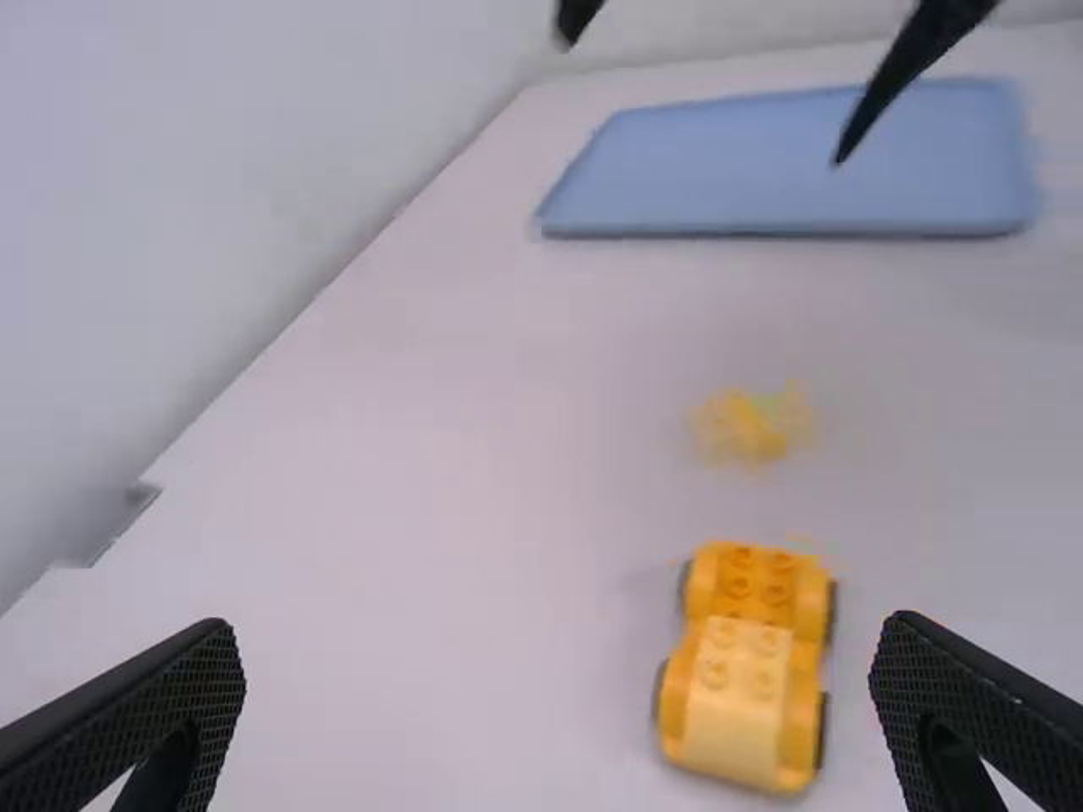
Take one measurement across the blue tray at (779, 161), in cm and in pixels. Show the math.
Real span ≈ 39.4 cm
Edge pixels: (574, 159), (1032, 157)
Span in the image = √((1032 - 574)² + (159 - 157)²) = 458 px
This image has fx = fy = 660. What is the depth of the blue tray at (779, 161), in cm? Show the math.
Distance from the camera = focal length × real span / span in the image = 660 × 39.4 / 458 = 56.8 cm
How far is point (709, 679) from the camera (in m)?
0.23
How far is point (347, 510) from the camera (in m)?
0.39
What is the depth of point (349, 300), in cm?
57.8
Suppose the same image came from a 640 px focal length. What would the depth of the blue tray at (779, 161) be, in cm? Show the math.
Distance from the camera = focal length × real span / span in the image = 640 × 39.4 / 458 = 55.1 cm
